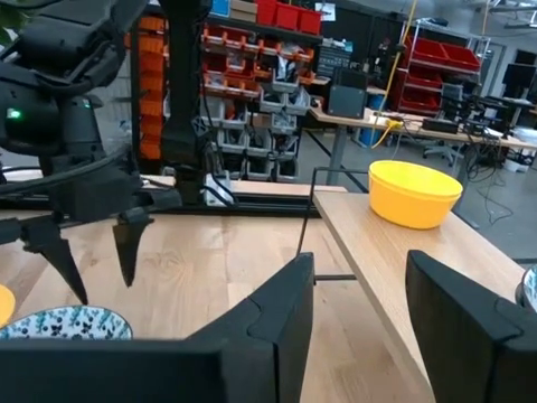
How far is the yellow bowl at pixel column 415, row 194 in front of your fingers, counting only the gripper's forward direction?
[A] 62.2 cm
[B] 13.8 cm
[C] 6.5 cm
[D] 29.3 cm

D

Can you confirm the yellow bowl at pixel column 415, row 194 lies to the right of the end effector?
[A] No
[B] Yes

B

How far away along the pointing direction is the patterned bowl at pixel column 82, row 322 from the gripper fingertips?
[A] 8.1 cm
[B] 12.5 cm
[C] 19.3 cm

C

how much to move the arm left or right and up or down so it lines up with the patterned bowl at pixel column 82, row 322
[A] 25.2 cm left, then 18.1 cm up
[B] 25.2 cm left, then 18.1 cm down
[C] 25.2 cm right, then 18.1 cm down
[D] 25.2 cm right, then 18.1 cm up

B

